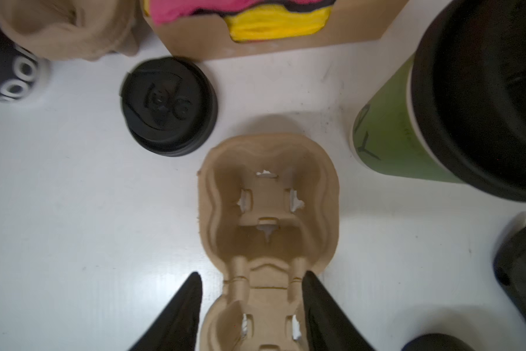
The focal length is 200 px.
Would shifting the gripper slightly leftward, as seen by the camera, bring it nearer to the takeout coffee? No
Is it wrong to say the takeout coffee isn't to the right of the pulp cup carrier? Yes
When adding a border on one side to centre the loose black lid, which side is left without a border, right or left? Right
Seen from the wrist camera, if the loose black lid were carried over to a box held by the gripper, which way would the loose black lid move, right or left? Right
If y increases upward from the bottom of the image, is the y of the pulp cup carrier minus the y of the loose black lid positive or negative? Negative
